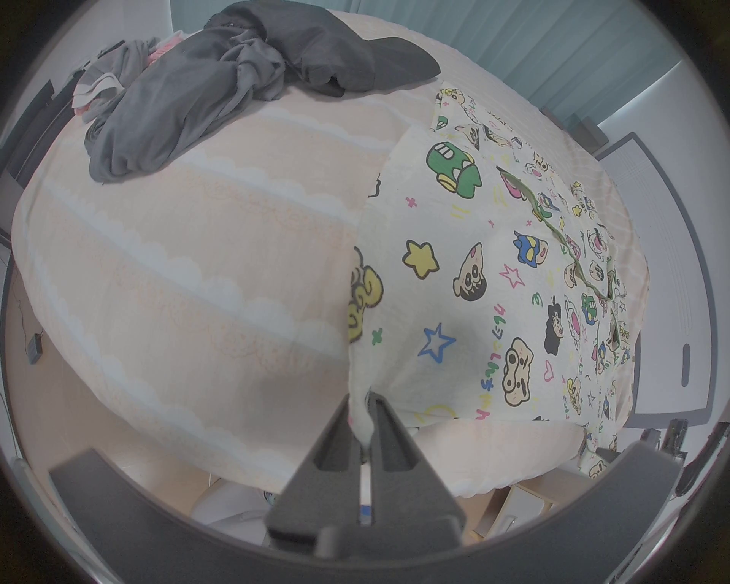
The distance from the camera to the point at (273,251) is 4 inches.
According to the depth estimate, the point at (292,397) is 4 inches from the camera.
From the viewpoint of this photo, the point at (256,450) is 3 inches away.
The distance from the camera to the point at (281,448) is 3 inches.
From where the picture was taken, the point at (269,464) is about 3 inches away.
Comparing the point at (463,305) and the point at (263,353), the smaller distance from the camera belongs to the point at (263,353).
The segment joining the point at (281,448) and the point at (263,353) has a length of 2 inches.
